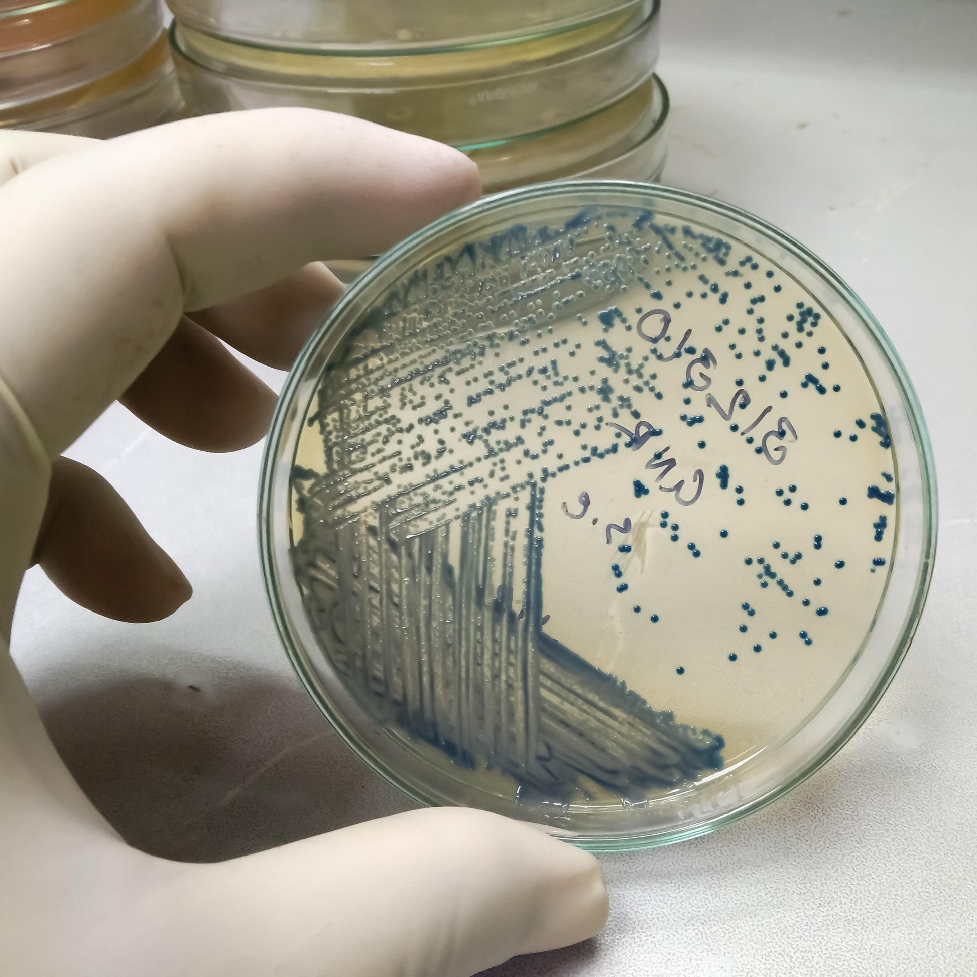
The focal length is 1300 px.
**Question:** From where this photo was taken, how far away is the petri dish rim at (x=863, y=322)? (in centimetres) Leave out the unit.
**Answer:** 19.0

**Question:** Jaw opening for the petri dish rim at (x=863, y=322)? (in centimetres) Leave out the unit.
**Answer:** 9.8

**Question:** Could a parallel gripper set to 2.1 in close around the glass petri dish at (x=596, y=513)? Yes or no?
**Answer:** No

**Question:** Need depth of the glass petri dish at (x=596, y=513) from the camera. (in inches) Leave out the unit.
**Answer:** 7.7

